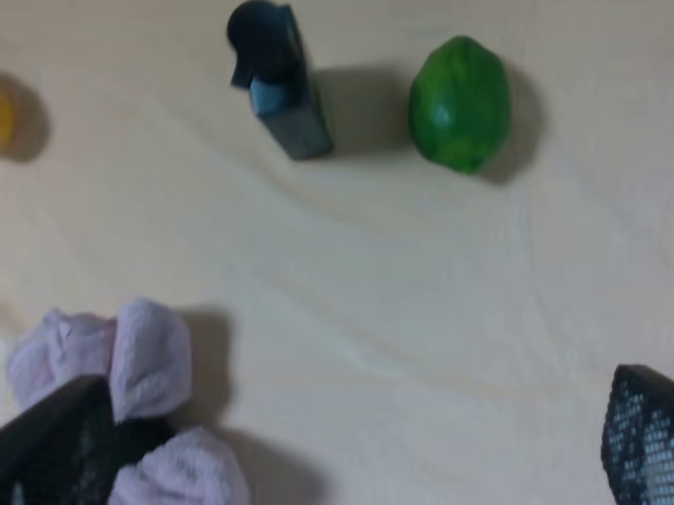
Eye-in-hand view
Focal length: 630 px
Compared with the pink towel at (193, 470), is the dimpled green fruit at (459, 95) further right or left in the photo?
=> Right.
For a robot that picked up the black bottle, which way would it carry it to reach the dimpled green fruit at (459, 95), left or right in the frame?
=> Right.
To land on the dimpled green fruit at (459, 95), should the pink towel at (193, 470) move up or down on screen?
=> Up.
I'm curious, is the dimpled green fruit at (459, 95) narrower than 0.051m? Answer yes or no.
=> No.
